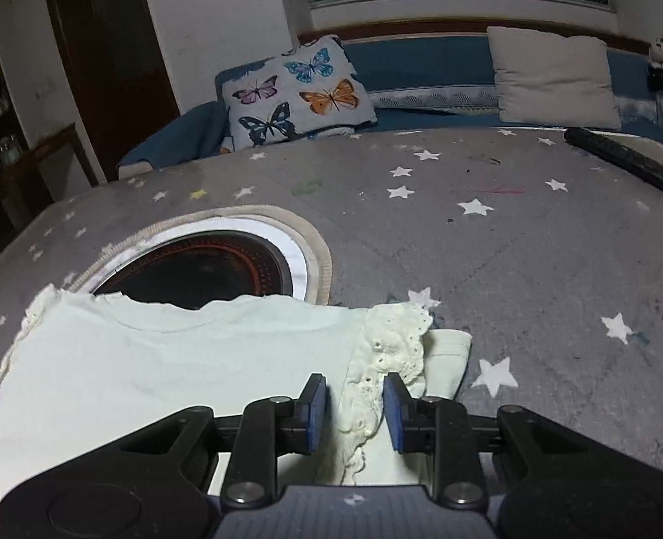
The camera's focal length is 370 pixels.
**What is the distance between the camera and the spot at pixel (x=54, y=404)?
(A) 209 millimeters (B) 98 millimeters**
A

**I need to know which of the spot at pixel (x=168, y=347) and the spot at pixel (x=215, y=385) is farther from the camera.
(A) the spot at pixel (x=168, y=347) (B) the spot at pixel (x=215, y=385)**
A

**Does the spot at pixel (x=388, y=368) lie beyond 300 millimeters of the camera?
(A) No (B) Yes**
A

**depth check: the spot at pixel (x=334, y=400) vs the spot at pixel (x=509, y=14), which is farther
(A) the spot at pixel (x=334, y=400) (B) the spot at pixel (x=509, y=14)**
B

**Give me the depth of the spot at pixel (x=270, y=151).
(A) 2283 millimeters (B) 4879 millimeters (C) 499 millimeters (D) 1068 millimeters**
C

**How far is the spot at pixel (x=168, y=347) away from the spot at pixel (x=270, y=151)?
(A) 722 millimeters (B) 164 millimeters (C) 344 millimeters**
C

